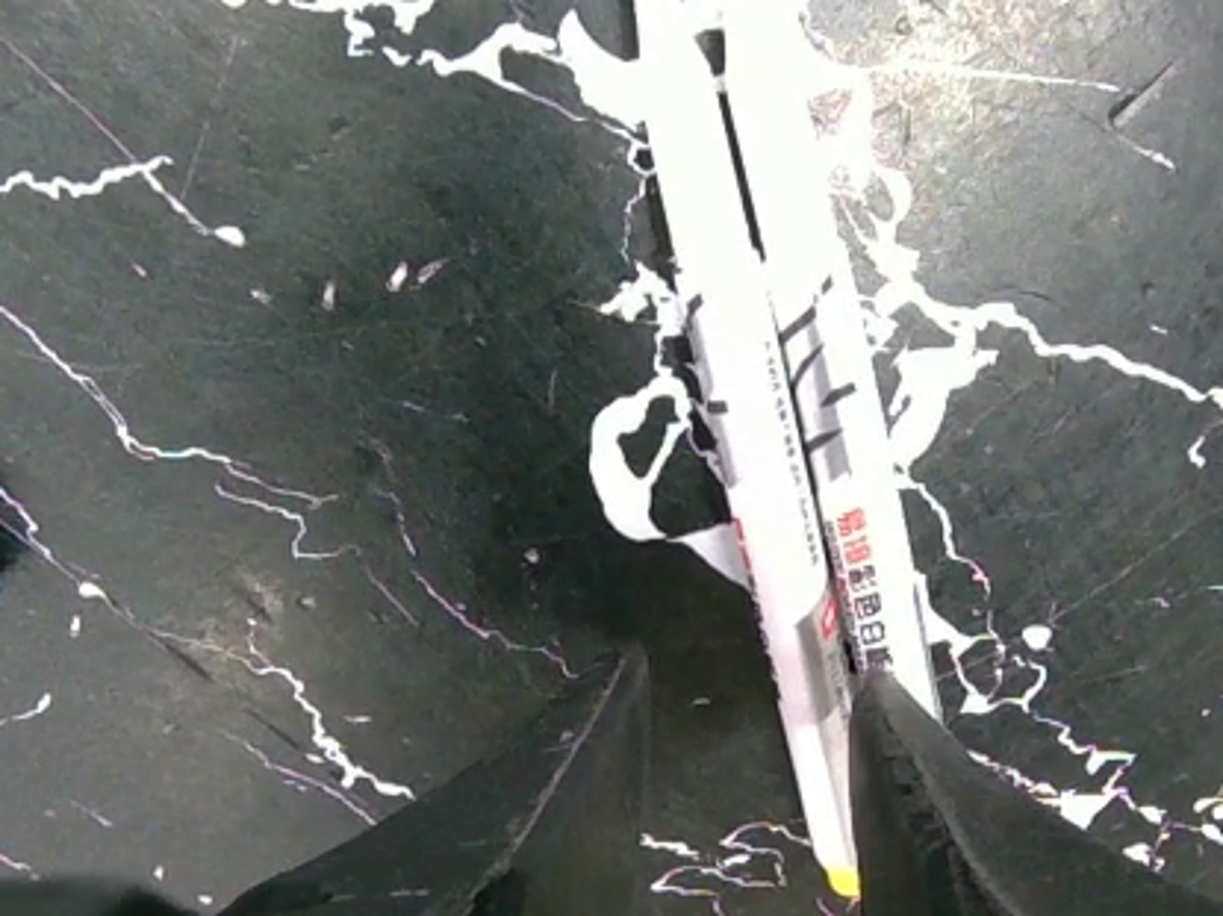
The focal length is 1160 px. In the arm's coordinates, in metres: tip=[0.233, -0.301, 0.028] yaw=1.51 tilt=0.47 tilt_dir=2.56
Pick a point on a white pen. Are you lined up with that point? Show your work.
White pen: at (714, 257)
Going straight down, the gripper lands at: (722, 633)
Error right in the picture ~ -0.001 m
Error up in the picture ~ 0.053 m
Picture right, in the arm's axes = (cos(yaw), sin(yaw)) = (cos(1.51), sin(1.51)) = (0.061, 0.998)
Picture up, in the arm's axes = (-sin(yaw), cos(yaw)) = (-0.998, 0.061)
Move = error right * picture right + error up * picture up = -0.001 * (0.061, 0.998) + 0.053 * (-0.998, 0.061) = (-0.053, 0.002) m
Goal = tip + move = (0.233, -0.301) + (-0.053, 0.002) = (0.180, -0.299) m
Distance to move = sqrt((-0.053)**2 + 0.002**2) = 0.053 m
Lined up (within 0.02 m)? 0.053 >= 0.02, so no
